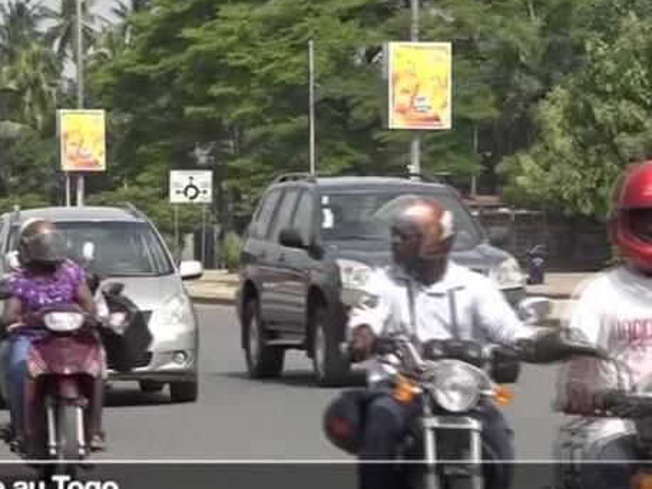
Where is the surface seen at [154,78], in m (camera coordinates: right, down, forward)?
(-5.48, -5.30, 76.80)

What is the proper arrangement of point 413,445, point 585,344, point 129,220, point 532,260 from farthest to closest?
point 532,260 → point 129,220 → point 413,445 → point 585,344

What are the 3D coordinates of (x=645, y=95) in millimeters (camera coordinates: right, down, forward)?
(7900, -3690, 58920)

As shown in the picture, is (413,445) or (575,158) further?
(575,158)

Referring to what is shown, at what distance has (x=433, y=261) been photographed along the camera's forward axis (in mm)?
9124

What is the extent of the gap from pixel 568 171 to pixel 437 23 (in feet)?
41.0

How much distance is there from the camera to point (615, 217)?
287 inches

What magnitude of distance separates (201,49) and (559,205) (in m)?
14.6

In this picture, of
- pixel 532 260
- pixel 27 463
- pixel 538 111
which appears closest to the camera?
pixel 27 463

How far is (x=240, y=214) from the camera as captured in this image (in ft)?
246

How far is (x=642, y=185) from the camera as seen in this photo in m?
7.15

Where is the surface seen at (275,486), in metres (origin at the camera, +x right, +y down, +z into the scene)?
(-0.23, 1.09, 10.78)

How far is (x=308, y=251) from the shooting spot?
21.9 meters

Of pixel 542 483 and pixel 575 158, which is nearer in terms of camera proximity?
pixel 542 483

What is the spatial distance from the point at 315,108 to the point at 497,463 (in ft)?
205

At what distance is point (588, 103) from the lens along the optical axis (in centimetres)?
6045

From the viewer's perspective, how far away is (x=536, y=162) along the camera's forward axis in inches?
2505

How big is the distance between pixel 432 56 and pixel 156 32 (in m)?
34.1

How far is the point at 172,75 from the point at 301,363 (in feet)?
168

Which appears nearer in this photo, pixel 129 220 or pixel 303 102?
pixel 129 220

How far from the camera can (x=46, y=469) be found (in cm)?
1321

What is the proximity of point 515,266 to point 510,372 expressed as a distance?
1058 centimetres

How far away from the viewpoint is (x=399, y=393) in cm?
863
